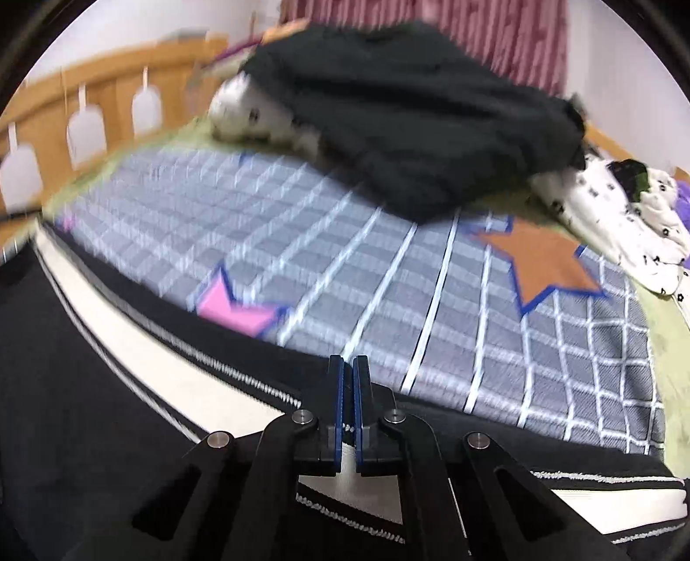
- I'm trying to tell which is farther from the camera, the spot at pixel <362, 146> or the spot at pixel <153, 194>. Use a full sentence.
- Of the spot at pixel <362, 146> and the spot at pixel <153, 194>, the more remote from the camera is the spot at pixel <153, 194>.
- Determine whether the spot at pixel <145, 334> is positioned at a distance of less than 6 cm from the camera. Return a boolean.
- False
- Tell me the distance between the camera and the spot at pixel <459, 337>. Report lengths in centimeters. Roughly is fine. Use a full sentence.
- From the lens, the spot at pixel <459, 337> is about 17 cm away.
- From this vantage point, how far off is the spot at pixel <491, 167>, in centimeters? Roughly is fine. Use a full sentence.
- The spot at pixel <491, 167> lies at roughly 25 cm from the camera.
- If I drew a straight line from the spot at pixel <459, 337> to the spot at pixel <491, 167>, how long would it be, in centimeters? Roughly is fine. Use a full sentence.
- distance from the spot at pixel <459, 337> to the spot at pixel <491, 167> is roughly 20 cm
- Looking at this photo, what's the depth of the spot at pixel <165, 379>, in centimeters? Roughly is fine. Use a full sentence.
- The z-distance from the camera to the spot at pixel <165, 379> is 12 cm.
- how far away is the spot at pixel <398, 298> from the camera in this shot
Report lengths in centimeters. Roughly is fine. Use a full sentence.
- The spot at pixel <398, 298> has a depth from the camera of 20 cm.
